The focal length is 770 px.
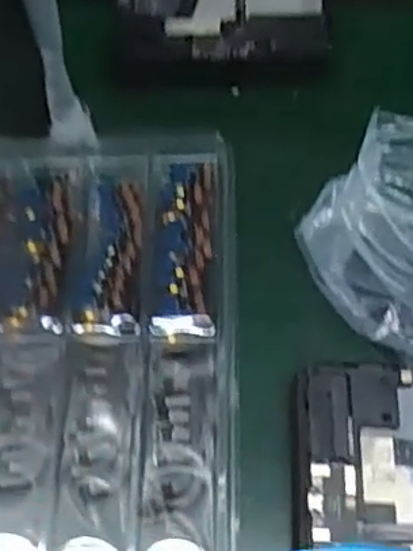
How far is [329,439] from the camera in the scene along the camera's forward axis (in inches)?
14.57

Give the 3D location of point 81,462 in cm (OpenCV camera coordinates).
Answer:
(-6.4, 9.5, 38.4)

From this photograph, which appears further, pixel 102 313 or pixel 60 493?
pixel 102 313

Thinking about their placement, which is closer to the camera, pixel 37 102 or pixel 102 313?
pixel 102 313

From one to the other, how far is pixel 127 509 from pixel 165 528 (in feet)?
0.07

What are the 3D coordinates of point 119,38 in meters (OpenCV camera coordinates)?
(-0.061, -0.163, 0.552)

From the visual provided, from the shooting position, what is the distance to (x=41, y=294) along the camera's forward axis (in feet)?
1.44

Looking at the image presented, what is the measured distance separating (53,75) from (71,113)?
0.092ft

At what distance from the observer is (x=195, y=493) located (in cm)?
37.4

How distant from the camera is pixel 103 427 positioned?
393 mm

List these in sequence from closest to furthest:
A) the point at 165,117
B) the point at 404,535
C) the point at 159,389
the point at 404,535 < the point at 159,389 < the point at 165,117

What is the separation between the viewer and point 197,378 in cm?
41.2

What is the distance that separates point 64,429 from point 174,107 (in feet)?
0.78

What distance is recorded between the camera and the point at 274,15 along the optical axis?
1.842ft

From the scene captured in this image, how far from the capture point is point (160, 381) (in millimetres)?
407

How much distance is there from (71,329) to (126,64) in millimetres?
211

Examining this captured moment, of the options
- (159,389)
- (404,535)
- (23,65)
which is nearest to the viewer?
(404,535)

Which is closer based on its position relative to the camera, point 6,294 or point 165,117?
point 6,294

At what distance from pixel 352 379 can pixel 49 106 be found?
25.2 centimetres

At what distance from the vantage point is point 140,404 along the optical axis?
400 millimetres

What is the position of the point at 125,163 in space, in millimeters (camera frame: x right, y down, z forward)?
(-52, -70, 497)

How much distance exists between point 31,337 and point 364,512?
0.653 feet

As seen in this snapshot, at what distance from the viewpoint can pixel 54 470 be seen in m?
0.38
